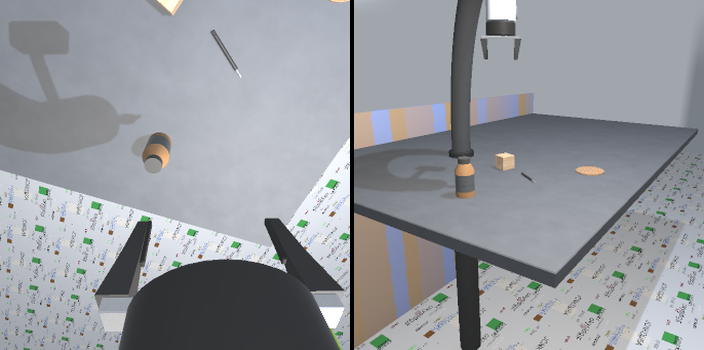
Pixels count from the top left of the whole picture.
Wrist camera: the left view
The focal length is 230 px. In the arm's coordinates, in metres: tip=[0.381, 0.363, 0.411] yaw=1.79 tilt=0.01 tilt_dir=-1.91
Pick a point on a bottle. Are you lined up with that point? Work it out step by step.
Bottle: pixel (156, 152)
Going straight down, the gripper lands at: (194, 101)
Gap right in the image ≈ -0.070 m
Gap up in the image ≈ -0.069 m
Image right, in the arm's axes = (cos(yaw), sin(yaw)) = (cos(1.79), sin(1.79)) = (-0.217, 0.976)
Image up, in the arm's axes = (-sin(yaw), cos(yaw)) = (-0.976, -0.217)
Move = gap right * image right + gap up * image up = -0.070 * (-0.217, 0.976) + (-0.069) * (-0.976, -0.217) = (0.083, -0.053) m
Goal = tip + move = (0.381, 0.363) + (0.083, -0.053) = (0.464, 0.310) m
Distance to move = sqrt(0.083^2 + (-0.053)^2) = 0.098 m
Lined up (within 0.02 m)? 0.098 >= 0.02, so no
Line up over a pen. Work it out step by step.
Pen: pixel (225, 52)
Going straight down, the gripper lands at: (194, 101)
Gap right in the image ≈ 0.053 m
Gap up in the image ≈ 0.085 m
Image right, in the arm's axes = (cos(yaw), sin(yaw)) = (cos(1.79), sin(1.79)) = (-0.217, 0.976)
Image up, in the arm's axes = (-sin(yaw), cos(yaw)) = (-0.976, -0.217)
Move = gap right * image right + gap up * image up = 0.053 * (-0.217, 0.976) + 0.085 * (-0.976, -0.217) = (-0.094, 0.033) m
Goal = tip + move = (0.381, 0.363) + (-0.094, 0.033) = (0.287, 0.396) m
Distance to move = sqrt((-0.094)^2 + 0.033^2) = 0.100 m
Already lined up (within 0.02 m)? 0.100 >= 0.02, so no
